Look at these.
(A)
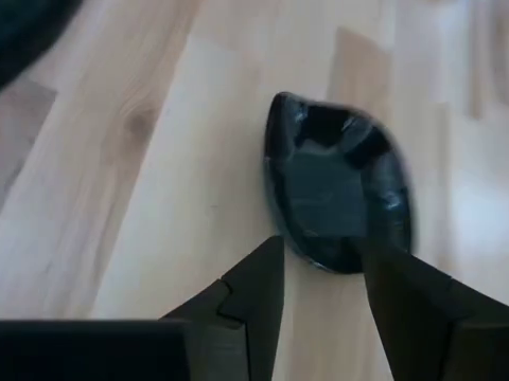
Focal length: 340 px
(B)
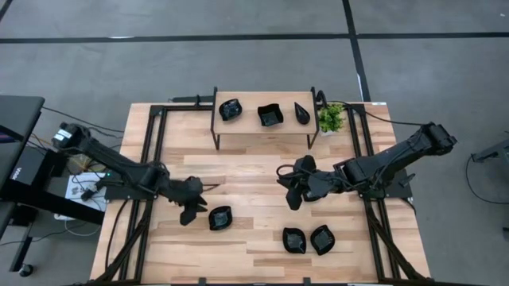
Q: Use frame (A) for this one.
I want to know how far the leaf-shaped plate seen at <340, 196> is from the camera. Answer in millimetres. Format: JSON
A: {"result_mm": 175}
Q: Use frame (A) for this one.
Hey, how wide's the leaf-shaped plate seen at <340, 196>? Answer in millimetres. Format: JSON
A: {"result_mm": 74}
